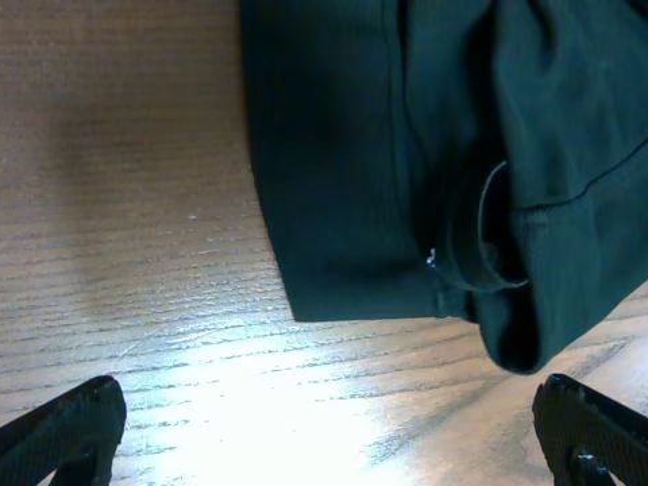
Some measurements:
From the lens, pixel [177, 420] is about 0.174 metres away.
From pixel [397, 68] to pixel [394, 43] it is 0.010 metres.
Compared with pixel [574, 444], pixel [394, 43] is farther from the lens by 0.102 metres.
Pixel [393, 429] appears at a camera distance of 0.201 metres.
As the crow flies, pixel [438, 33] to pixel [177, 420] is 0.194 metres.
